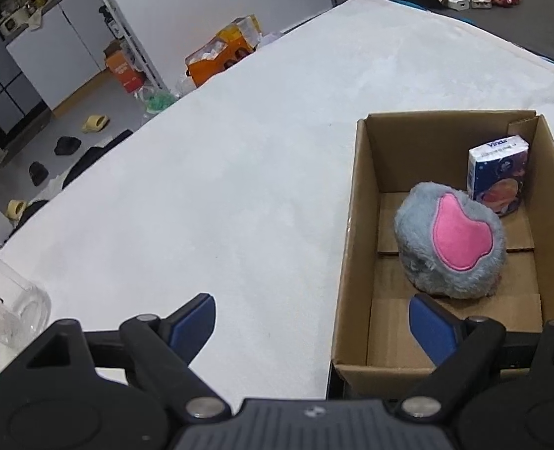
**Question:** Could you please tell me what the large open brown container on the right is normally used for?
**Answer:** It is normally used for holding, storing or carrying items.

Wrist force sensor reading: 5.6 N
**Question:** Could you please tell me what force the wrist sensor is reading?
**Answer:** It is reading 5.6 N.

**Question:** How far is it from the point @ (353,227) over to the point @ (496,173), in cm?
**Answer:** 12.8

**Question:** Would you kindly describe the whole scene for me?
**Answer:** A black gripper with blue pads on its fingers is over a white tabletop, with an open cardboard box on the right. Inside the box are a fluffy grey object with a pink patch and a small blue and white package. On the floor to the left there are several slippers or shoes, and an orange box or bag with items in it is further back.

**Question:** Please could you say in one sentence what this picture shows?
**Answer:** The picture shows a robot gripper near an open cardboard box on a white table, with a fluffy grey and pink object and a small package inside the box.

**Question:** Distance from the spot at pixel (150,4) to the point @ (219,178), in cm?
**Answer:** 118.3

